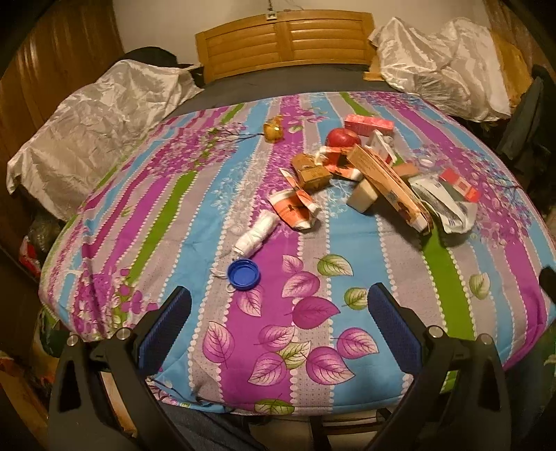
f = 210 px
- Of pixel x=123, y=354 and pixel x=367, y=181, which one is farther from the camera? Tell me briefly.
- Pixel x=367, y=181 is further.
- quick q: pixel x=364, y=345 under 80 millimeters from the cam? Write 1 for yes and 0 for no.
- 0
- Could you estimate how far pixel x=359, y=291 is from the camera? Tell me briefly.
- It's about 220 millimeters away.
